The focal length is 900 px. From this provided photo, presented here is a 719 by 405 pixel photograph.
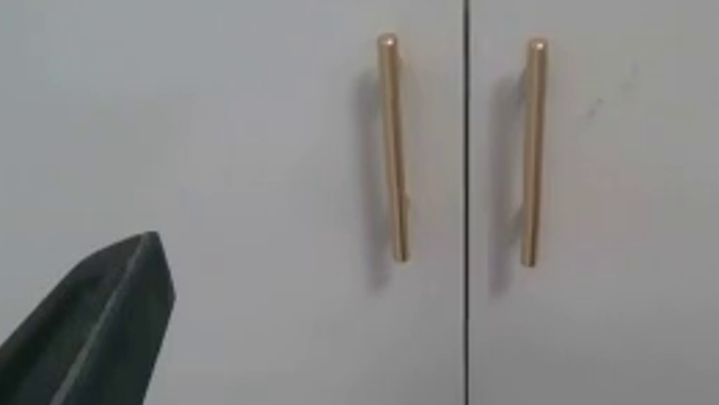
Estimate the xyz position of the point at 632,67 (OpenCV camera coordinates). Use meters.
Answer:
(0.151, -0.075, 0.496)

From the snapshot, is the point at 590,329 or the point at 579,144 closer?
the point at 579,144

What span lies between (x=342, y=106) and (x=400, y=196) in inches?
2.46

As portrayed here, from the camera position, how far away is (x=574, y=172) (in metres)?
0.537

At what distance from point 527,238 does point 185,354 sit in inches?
10.77

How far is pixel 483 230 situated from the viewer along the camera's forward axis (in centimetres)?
56.8

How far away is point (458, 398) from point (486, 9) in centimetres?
29.6

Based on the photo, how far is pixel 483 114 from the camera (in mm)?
525

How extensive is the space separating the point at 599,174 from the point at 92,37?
0.304 metres

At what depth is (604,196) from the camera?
54.3 cm

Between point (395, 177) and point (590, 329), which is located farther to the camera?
point (590, 329)

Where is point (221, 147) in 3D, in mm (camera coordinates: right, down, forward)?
(-83, -32, 561)

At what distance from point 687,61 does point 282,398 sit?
1.235ft

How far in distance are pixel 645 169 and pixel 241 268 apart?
0.890 ft

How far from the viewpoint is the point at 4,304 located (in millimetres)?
658

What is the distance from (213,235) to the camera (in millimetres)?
599

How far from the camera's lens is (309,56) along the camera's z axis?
52.0 centimetres

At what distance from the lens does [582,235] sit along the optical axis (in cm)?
56.1

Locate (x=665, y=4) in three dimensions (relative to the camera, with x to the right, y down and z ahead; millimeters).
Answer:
(162, -105, 475)

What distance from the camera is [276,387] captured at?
0.669 meters
